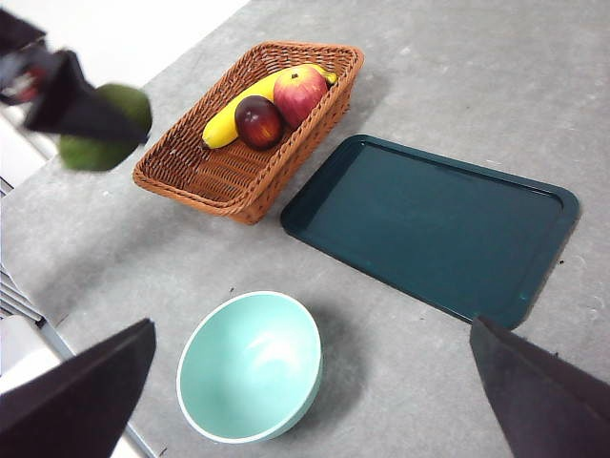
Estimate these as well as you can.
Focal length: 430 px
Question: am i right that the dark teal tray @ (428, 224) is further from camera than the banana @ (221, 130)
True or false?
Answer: false

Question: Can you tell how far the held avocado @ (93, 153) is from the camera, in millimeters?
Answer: 352 mm

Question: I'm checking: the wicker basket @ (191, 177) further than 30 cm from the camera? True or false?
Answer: true

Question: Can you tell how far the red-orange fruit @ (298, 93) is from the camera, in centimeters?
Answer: 51.9 cm

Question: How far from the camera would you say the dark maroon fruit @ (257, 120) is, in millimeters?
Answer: 524 mm

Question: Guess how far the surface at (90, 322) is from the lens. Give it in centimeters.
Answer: 47.7 cm

